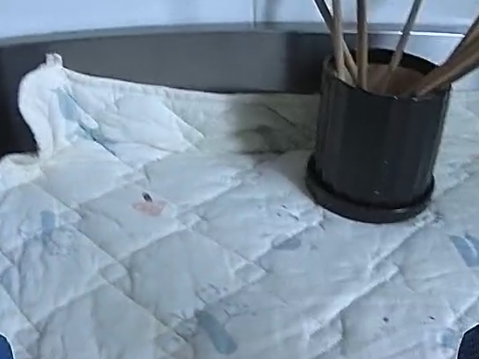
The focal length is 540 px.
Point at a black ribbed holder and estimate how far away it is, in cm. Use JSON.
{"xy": [370, 167], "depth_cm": 40.7}
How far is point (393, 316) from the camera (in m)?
0.337
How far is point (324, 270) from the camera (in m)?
0.376
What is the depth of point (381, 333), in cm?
32.5
